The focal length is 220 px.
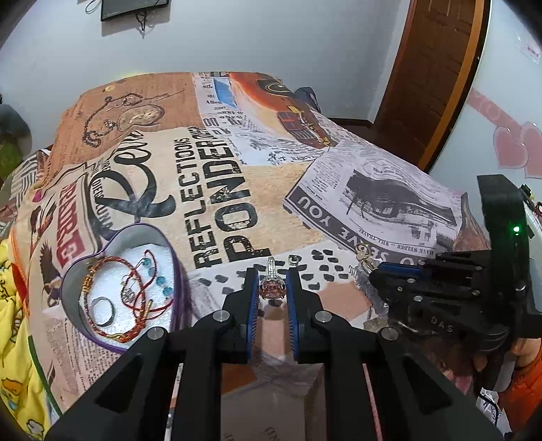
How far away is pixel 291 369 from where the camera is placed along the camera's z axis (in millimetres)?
127

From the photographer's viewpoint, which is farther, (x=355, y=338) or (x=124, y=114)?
(x=124, y=114)

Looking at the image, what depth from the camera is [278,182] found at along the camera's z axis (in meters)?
0.242

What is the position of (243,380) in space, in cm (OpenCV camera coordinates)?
(-1.9, 10.7, 11.5)

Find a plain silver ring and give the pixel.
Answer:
(103, 312)

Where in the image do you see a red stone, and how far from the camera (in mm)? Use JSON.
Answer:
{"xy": [271, 288], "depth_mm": 120}

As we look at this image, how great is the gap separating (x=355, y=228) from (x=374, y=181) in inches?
3.87

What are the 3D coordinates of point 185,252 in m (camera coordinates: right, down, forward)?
(-0.074, 0.028, 0.176)

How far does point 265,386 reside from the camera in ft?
0.376

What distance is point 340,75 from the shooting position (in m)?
1.443

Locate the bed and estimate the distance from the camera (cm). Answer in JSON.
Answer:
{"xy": [272, 176], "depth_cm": 24.5}

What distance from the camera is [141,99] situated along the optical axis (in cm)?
46.1

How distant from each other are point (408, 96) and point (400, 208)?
6.196 feet

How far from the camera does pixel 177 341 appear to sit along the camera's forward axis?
65 mm

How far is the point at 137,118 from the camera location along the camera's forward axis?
418 mm

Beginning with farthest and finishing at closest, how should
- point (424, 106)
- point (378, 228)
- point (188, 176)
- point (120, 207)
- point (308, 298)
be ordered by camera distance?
point (424, 106) > point (378, 228) > point (188, 176) > point (120, 207) > point (308, 298)

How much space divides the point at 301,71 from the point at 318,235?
157.8 cm

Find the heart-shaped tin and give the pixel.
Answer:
(70, 292)

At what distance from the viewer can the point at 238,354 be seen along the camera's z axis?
0.065m

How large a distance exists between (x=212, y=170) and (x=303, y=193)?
0.106 metres

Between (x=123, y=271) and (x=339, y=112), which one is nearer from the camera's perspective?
(x=123, y=271)
